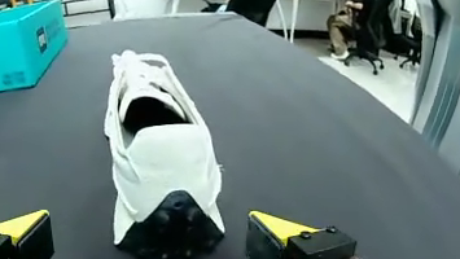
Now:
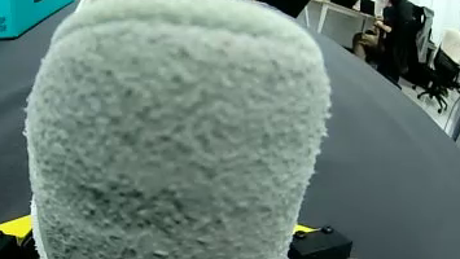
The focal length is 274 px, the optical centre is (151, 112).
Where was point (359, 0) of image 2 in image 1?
out of view
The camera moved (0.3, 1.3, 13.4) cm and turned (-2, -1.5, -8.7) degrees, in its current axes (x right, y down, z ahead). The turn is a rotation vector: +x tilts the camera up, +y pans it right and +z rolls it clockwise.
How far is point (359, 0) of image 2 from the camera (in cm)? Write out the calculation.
Match in image 1: out of view, so can't triangulate
Depth ≈ 242.8 cm
